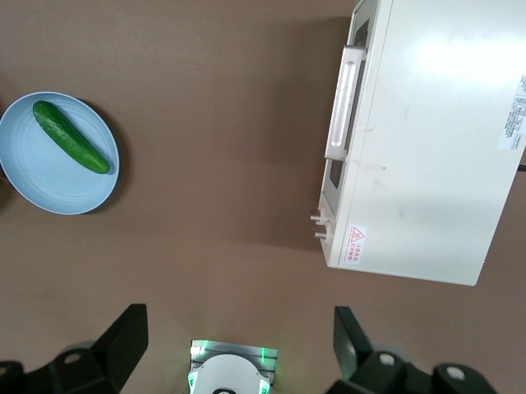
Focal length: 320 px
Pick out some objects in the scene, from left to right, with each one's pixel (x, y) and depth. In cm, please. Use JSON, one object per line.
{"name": "light blue plate", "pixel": [49, 179], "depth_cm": 60.9}
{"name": "green cucumber", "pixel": [58, 127], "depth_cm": 54.7}

